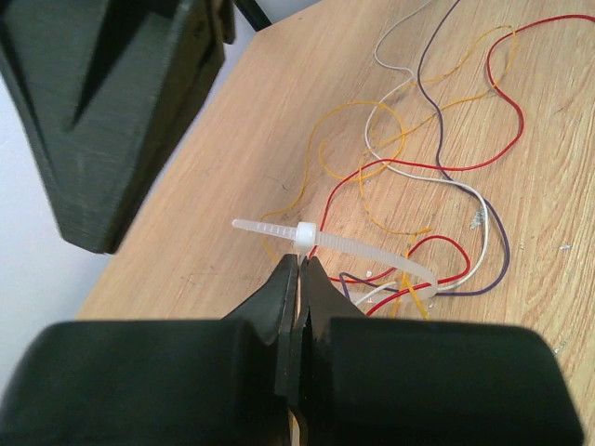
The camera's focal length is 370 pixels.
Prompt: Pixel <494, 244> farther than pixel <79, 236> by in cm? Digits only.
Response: 12.2

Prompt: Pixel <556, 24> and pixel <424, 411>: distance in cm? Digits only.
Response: 37.7

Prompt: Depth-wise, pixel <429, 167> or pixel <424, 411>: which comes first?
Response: pixel <424, 411>

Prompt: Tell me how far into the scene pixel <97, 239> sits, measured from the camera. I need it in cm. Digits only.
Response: 10.8

